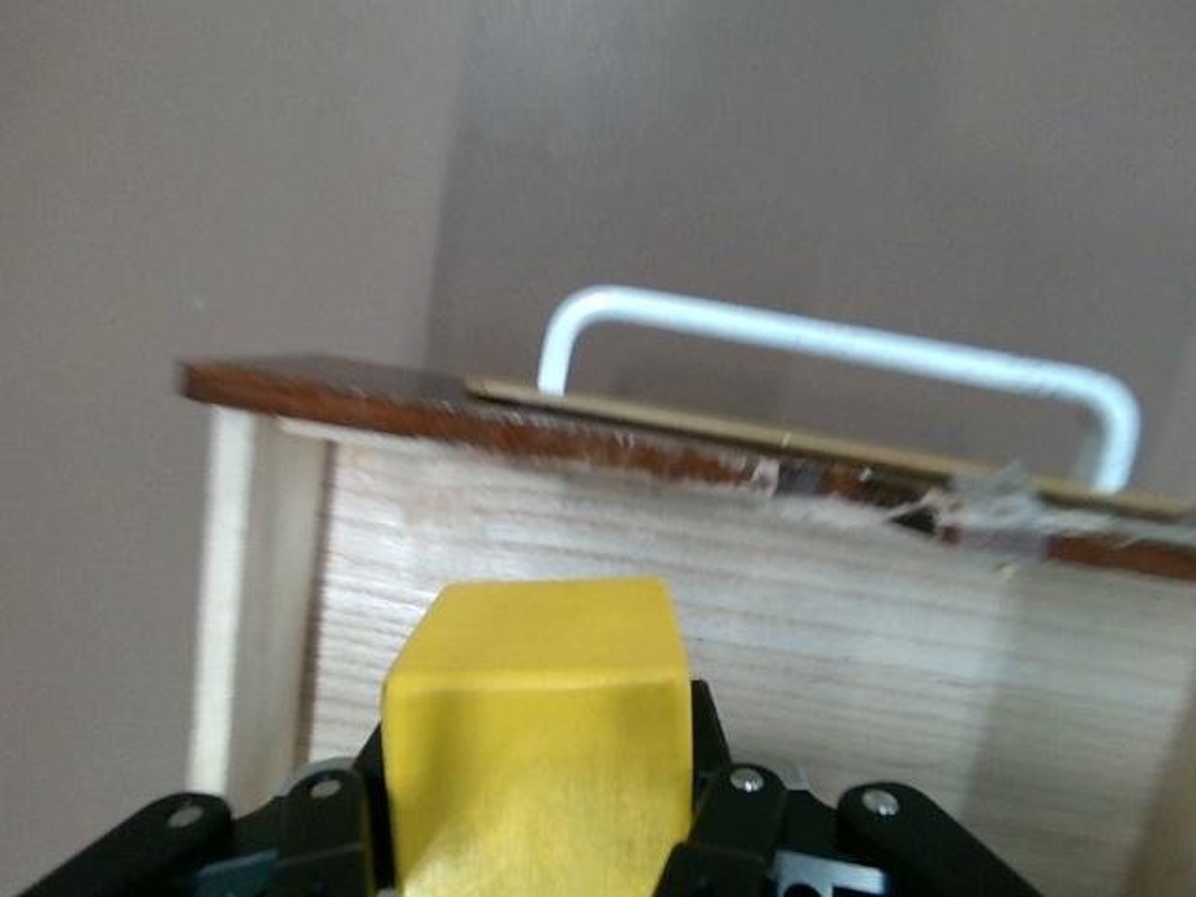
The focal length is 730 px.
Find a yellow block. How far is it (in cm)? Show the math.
Position in the image: (537, 748)
Endpoints: (384, 738), (690, 738)
Size in the image = 690 - 384 = 306 px
True size ~ 5.0 cm
Depth = focal length * true size / size in the image = 730 * 5.0 / 306 = 11.9 cm
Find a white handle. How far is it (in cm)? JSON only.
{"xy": [1110, 443], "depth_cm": 20.2}
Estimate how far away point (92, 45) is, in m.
0.315
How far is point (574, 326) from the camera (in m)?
0.199
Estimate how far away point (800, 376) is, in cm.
33.7
